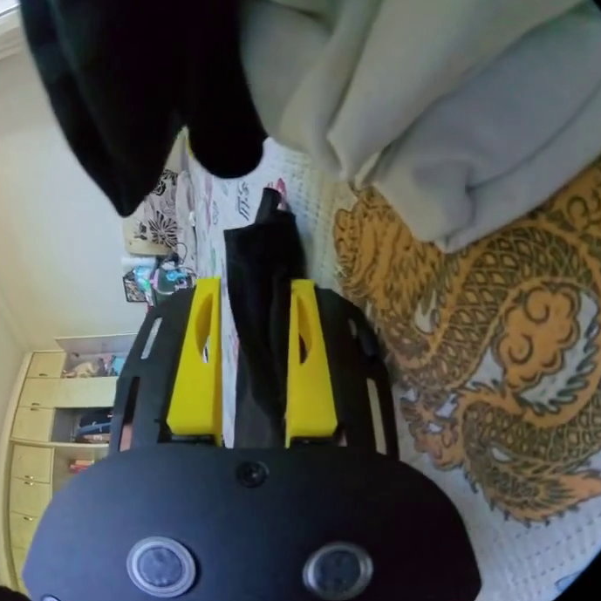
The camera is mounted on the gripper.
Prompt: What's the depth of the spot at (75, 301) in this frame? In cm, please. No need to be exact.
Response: 186 centimeters, roughly.

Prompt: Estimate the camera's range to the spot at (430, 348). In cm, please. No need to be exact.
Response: 8 centimeters, roughly.

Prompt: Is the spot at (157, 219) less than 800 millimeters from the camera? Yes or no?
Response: No

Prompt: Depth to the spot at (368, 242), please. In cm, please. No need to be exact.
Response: It's 10 centimeters away.

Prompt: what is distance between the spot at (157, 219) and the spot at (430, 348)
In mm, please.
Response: Around 1809 millimeters.

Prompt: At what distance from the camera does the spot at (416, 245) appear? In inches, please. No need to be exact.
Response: I'd estimate 3 inches.

